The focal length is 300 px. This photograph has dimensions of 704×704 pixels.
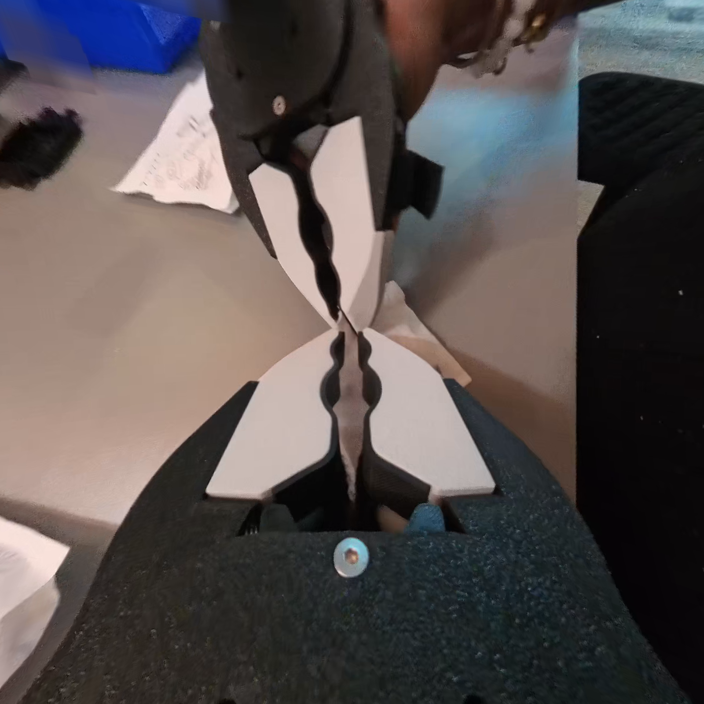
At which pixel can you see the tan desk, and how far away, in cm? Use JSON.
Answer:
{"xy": [133, 323], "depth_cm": 20.3}

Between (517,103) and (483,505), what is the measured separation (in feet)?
1.100

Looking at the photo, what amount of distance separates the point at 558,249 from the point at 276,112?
194 millimetres

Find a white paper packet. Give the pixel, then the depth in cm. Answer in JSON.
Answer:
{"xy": [413, 335], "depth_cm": 18.9}

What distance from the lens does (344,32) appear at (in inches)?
3.91

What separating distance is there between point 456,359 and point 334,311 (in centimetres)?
8.3

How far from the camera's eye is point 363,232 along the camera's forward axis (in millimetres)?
125

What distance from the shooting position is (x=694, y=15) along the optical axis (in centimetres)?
137.9

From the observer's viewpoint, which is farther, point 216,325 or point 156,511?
point 216,325

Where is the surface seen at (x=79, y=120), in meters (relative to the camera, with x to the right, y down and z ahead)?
(-0.262, -0.223, 0.284)

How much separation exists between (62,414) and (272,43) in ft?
0.745

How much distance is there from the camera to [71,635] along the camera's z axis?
0.147ft

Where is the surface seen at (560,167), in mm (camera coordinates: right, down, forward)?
(161, -143, 229)

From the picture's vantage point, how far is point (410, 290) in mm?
200

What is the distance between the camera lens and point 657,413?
0.138 meters

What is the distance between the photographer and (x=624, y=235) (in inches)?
7.36

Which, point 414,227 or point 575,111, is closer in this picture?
point 414,227

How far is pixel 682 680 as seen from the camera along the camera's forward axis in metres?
0.116

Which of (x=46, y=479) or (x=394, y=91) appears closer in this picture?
(x=394, y=91)
